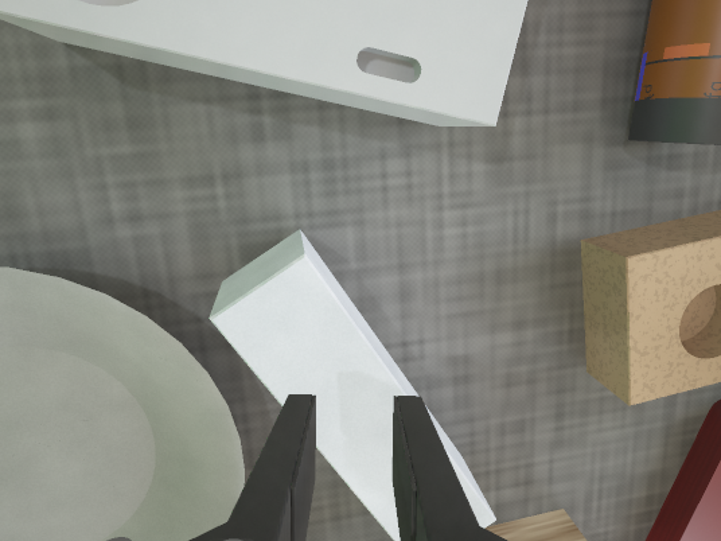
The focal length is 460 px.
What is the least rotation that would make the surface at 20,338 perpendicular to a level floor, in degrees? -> 65
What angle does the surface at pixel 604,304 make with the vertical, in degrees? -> 0
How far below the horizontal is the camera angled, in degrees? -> 70
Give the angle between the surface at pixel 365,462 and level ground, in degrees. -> 0
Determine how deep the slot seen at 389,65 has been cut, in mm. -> 7
